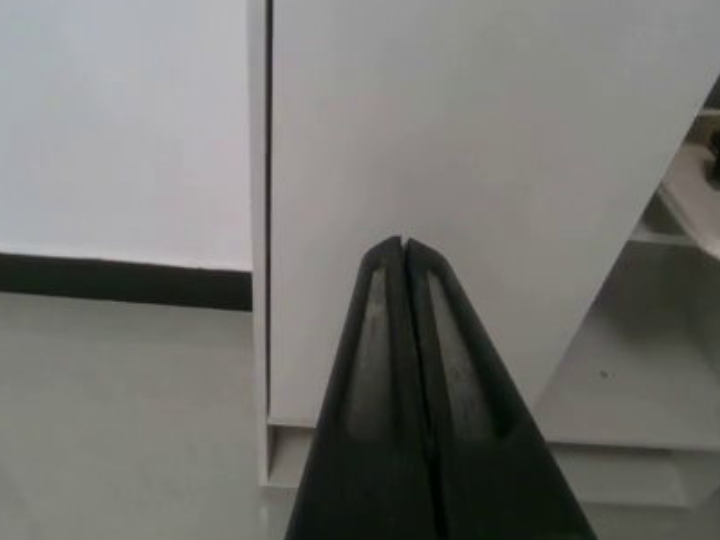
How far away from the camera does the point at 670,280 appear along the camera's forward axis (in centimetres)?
76.5

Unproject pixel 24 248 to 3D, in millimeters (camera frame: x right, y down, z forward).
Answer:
(-451, -29, 780)

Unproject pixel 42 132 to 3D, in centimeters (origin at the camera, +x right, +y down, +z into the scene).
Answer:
(-37.0, -16.0, 67.8)

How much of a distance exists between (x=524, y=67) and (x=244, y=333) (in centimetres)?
57.9

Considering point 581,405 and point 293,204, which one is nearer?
point 293,204

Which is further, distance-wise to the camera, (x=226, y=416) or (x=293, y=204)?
(x=226, y=416)

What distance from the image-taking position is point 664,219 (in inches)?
19.64

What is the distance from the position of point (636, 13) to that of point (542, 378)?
1.059 ft

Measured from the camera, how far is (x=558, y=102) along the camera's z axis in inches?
14.06

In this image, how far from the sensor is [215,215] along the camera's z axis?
753 mm

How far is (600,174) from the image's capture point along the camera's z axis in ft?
1.28

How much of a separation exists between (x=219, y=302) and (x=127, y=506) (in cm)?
29.3

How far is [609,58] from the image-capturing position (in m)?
0.34

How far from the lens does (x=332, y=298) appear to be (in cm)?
46.3

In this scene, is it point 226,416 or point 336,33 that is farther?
point 226,416

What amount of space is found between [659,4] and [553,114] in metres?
0.08

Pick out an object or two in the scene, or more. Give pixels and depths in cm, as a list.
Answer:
- closed door (502, 114): 36.2 cm

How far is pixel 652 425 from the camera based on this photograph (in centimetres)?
64.4
